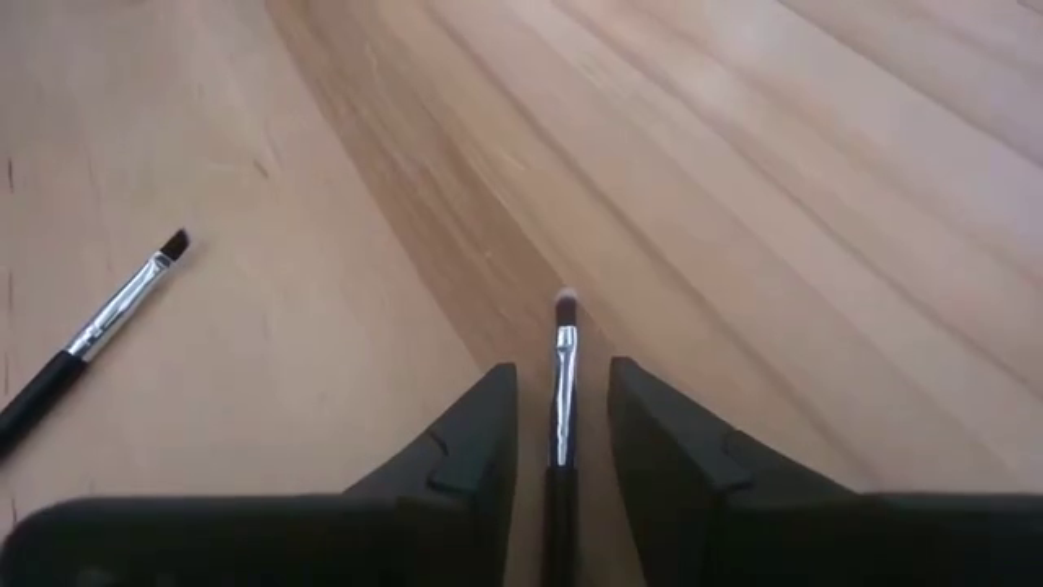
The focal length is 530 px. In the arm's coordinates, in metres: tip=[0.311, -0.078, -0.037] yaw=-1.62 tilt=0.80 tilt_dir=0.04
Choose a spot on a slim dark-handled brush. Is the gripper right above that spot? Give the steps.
Slim dark-handled brush: at (564, 353)
Going straight down, the gripper lands at: (568, 387)
Error right in the image ≈ -0.001 m
Error up in the image ≈ -0.001 m
Image right, in the arm's axes = (cos(yaw), sin(yaw)) = (cos(-1.62), sin(-1.62)) = (-0.049, -0.999)
Image up, in the arm's axes = (-sin(yaw), cos(yaw)) = (0.999, -0.049)
Move = error right · image right + error up · image up = -0.001 · (-0.049, -0.999) + (-0.001) · (0.999, -0.049) = (-0.001, 0.001) m
Goal = tip + move = (0.311, -0.078) + (-0.001, 0.001) = (0.310, -0.077) m
Distance to move = √((-0.001)² + 0.001²) = 0.001 m
Lined up (within 0.02 m)? 0.001 < 0.02, so yes
